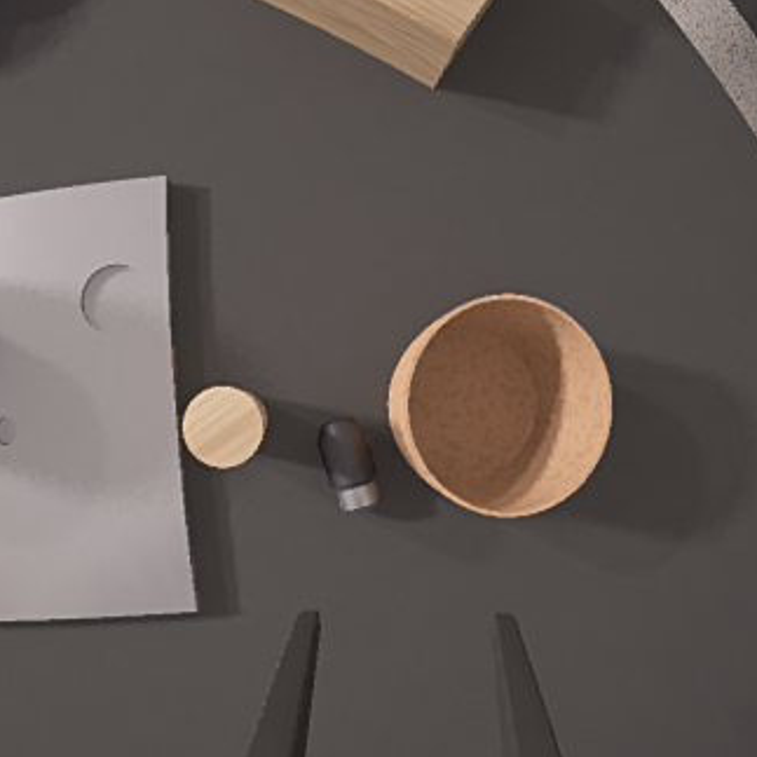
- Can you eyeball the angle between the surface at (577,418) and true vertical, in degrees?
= 3
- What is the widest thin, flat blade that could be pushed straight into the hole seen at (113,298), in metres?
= 0.03
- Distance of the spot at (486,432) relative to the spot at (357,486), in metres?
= 0.07
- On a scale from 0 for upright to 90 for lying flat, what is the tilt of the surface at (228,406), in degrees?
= 90
